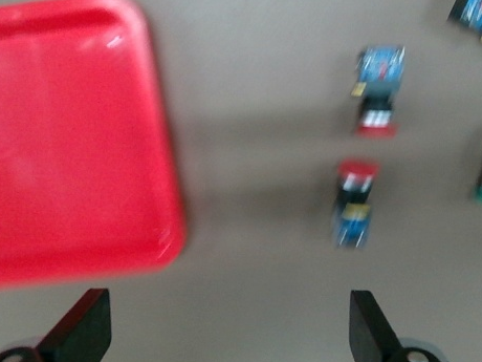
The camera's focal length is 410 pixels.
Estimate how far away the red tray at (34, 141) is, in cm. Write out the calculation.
Physical span ≈ 27.0 cm
Edges: (23, 4), (55, 279)
Span in pixels = sqrt((55 - 23)^2 + (279 - 4)^2) = 277 px
Depth = focal length * physical span / span in pixels = 410 * 27.0 / 277 = 40.0 cm
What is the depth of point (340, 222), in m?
0.409
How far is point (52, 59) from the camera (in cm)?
38.1
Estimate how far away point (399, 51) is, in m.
0.364
